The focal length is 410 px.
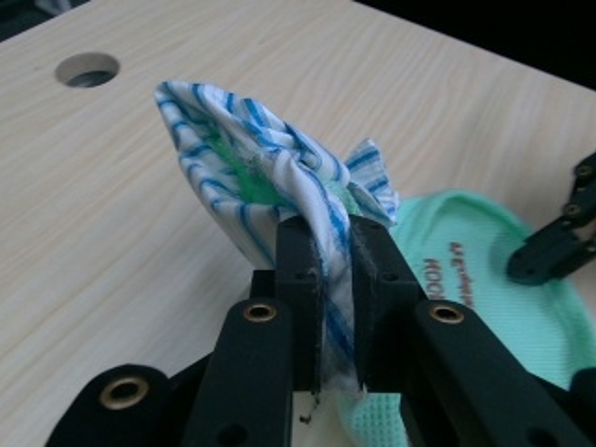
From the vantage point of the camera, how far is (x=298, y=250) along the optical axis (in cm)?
8.9

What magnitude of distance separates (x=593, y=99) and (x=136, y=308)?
409 mm

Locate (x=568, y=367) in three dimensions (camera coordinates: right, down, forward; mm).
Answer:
(143, 76, 213)

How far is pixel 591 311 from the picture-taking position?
0.771 ft

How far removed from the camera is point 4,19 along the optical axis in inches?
59.47

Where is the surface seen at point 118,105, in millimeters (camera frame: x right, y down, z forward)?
(-136, -90, 303)

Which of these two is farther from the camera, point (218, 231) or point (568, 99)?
point (568, 99)

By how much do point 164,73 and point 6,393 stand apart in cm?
25.1

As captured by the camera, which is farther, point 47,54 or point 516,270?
point 47,54

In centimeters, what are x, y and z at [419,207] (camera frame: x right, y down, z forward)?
(7.9, -1.0, 26.4)

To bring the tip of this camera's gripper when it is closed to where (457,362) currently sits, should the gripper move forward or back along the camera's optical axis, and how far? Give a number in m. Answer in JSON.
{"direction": "back", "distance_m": 0.055}

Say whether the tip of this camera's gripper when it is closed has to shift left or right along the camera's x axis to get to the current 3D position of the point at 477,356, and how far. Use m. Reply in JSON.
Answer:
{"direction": "right", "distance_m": 0.019}

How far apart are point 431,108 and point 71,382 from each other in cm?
31.1

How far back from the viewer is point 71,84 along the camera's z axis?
1.049ft

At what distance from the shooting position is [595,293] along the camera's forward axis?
0.24 metres

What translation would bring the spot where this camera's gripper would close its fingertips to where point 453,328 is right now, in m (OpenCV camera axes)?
(0.018, 0.010, -0.046)

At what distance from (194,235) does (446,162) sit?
18.7cm

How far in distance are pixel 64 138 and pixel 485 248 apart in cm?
29.0

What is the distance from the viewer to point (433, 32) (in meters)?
0.40

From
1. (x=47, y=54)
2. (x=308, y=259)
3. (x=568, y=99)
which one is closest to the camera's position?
(x=308, y=259)

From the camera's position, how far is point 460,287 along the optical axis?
0.773 feet

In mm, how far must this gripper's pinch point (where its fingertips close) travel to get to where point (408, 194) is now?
177

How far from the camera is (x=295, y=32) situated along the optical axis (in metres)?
0.38

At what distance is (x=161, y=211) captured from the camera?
0.25 m

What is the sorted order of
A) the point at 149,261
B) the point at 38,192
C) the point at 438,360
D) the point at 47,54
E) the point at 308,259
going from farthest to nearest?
1. the point at 47,54
2. the point at 38,192
3. the point at 149,261
4. the point at 308,259
5. the point at 438,360

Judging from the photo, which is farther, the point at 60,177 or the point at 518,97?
the point at 518,97

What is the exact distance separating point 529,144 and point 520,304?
0.489 ft
